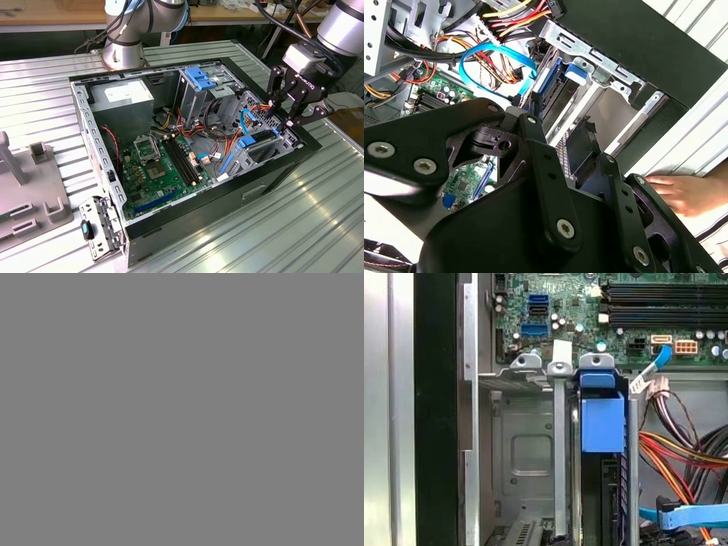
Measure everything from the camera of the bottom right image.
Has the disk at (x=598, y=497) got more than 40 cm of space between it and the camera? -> No.
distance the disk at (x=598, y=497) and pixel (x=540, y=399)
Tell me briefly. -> My estimate is 16.2 cm.
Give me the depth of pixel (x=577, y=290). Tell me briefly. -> The depth is 32.6 cm.
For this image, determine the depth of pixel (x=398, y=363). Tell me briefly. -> Somewhere near 35.6 cm.
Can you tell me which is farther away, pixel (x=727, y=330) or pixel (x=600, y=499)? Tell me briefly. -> Probably pixel (x=727, y=330).
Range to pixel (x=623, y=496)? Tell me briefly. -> I'd estimate 19.7 cm.
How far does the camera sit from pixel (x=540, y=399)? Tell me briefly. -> Its depth is about 34.2 cm.
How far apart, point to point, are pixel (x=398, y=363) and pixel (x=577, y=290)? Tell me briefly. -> About 16.8 cm, straight-line.
